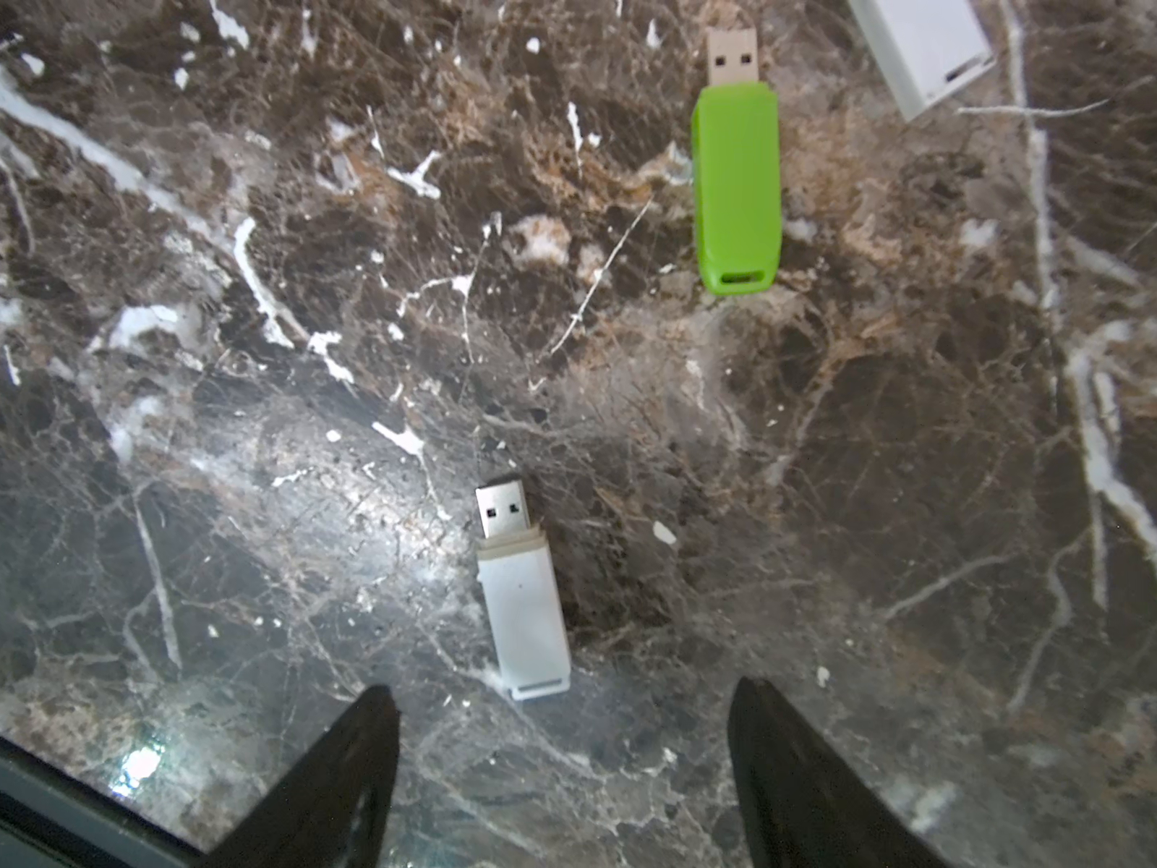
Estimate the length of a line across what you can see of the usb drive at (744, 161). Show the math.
Physical size ~ 2.0 cm
Endpoints: (693, 163), (778, 160)
Apparent size = sqrt((778 - 693)**2 + (163 - 160)**2) = 85 px
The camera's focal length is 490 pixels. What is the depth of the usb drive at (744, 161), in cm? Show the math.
Depth = focal length * physical size / apparent size = 490 * 2.0 / 85 = 11.5 cm
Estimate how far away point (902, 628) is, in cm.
13.0
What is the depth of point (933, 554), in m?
0.128
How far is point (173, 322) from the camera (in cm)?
12.8
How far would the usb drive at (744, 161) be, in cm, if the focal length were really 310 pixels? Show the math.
Depth = focal length * physical size / apparent size = 310 * 2.0 / 85 = 7.3 cm
